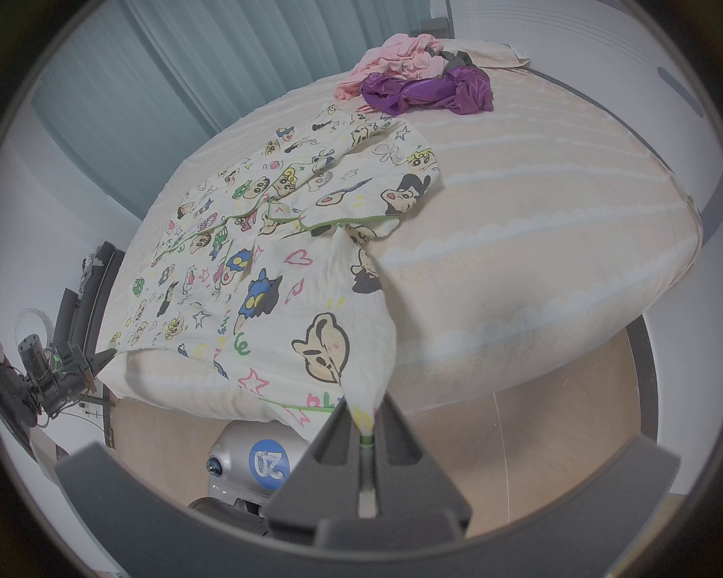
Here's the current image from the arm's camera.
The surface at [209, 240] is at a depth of 248 mm.
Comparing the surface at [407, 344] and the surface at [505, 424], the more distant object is the surface at [505, 424].
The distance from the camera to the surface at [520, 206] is 146 mm.
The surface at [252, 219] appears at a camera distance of 231 mm.
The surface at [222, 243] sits 229 mm from the camera.
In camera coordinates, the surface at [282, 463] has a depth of 250 mm.
